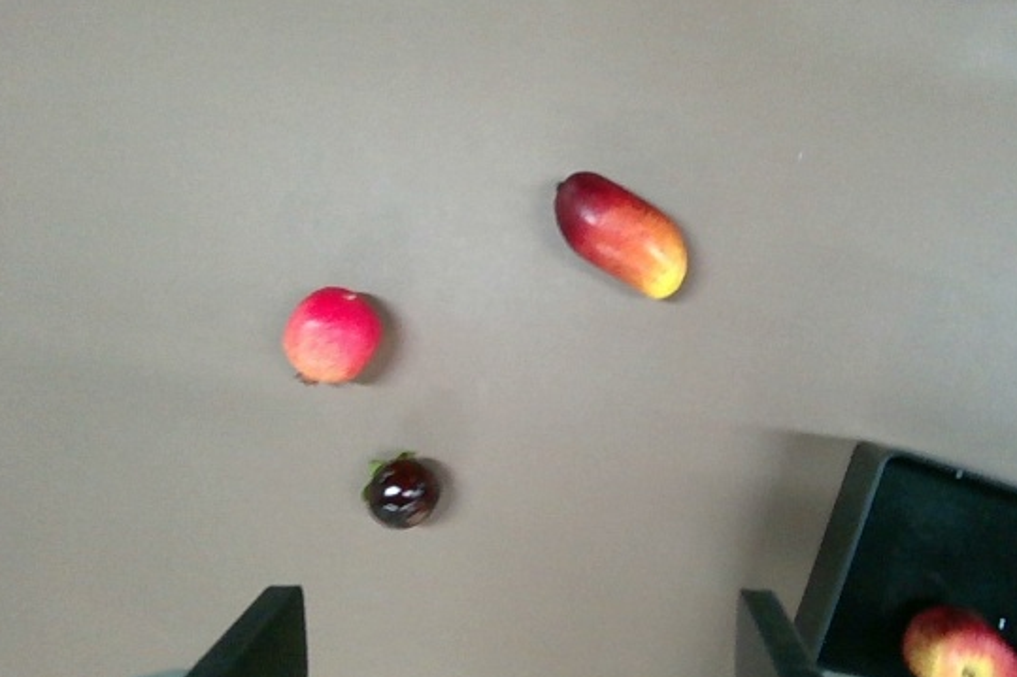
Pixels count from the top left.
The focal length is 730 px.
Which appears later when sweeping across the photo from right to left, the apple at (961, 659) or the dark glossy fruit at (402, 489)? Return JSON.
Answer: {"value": "the dark glossy fruit"}
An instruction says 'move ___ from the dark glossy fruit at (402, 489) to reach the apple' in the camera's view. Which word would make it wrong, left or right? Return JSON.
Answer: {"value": "left"}
